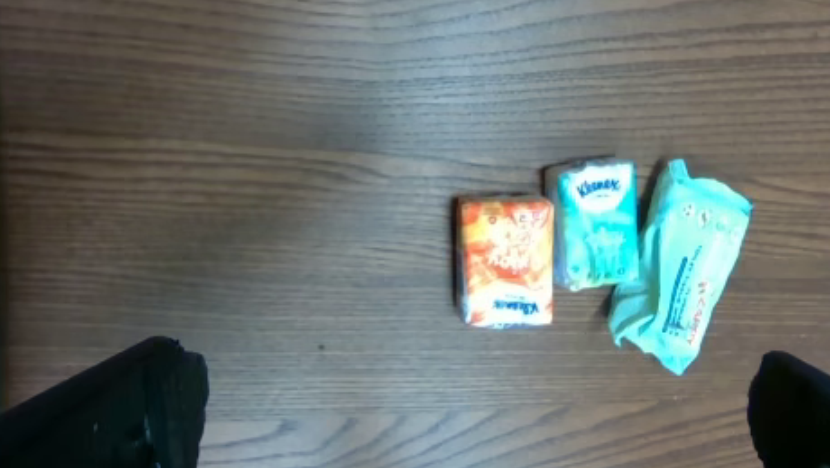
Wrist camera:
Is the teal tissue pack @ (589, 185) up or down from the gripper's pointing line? Down.
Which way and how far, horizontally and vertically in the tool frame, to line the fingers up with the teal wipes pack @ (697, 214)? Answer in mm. 140 millimeters to the right; 116 millimeters down.
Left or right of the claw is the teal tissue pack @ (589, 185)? Right.
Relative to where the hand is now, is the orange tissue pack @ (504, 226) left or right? Right.
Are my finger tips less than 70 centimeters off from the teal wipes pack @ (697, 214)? Yes.
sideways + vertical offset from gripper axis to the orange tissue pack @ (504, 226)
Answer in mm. 17 millimeters to the right; 102 millimeters down.
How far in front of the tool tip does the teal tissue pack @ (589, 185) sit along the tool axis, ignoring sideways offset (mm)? 230 millimeters.
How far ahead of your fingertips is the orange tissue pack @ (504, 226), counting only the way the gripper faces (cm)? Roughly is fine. 21 centimeters.
